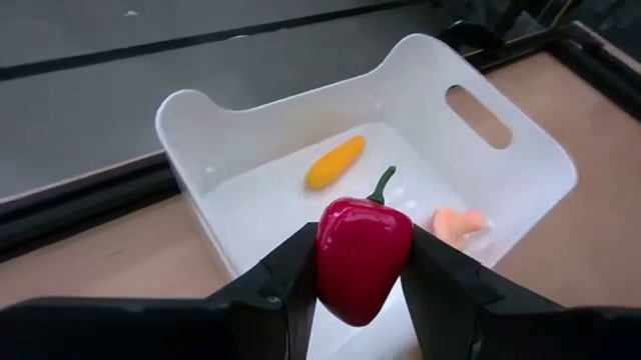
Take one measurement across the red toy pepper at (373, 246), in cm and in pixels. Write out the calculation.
Physical span ≈ 2.5 cm
Edge pixels: (315, 246), (412, 246)
Span in the image = 412 − 315 = 97 px
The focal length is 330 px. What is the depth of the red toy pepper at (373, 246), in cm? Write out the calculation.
Distance = focal length × physical span / span in the image = 330 × 2.5 / 97 = 8.5 cm
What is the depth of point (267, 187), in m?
0.219
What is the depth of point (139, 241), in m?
0.182
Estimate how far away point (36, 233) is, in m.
0.159
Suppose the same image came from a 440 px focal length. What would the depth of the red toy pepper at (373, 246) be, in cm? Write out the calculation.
Distance = focal length × physical span / span in the image = 440 × 2.5 / 97 = 11.3 cm
